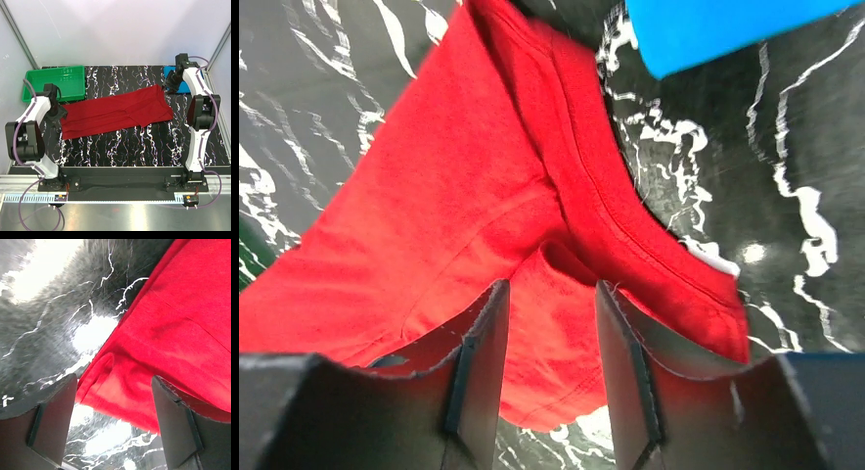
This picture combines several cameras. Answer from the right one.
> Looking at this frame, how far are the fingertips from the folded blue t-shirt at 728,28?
Around 0.122 metres.
